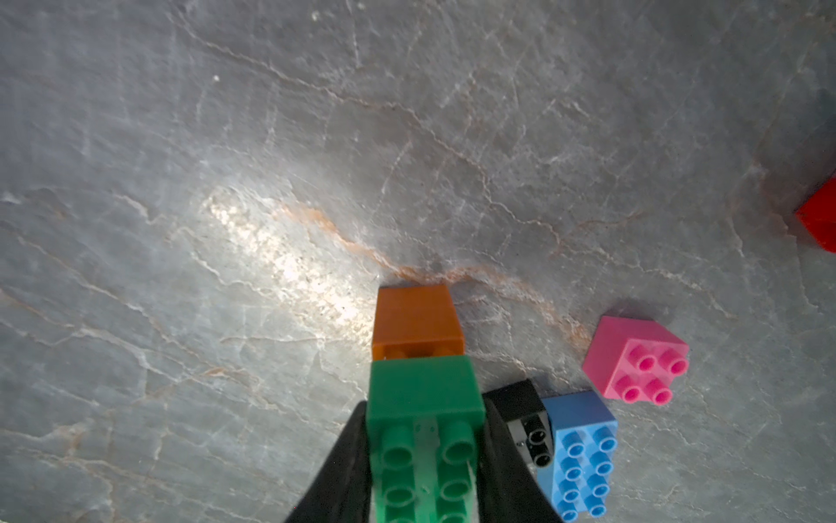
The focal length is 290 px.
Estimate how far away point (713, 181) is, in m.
0.128
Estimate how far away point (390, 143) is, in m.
0.111
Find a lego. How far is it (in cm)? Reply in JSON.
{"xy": [573, 480], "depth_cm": 15.1}
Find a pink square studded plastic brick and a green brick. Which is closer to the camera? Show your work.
Pink square studded plastic brick: at (634, 362), depth ≈ 13.0 cm
Green brick: at (425, 411), depth ≈ 7.0 cm
Comparison: 7.0 < 13.0
Answer: green brick
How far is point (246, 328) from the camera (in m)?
0.132
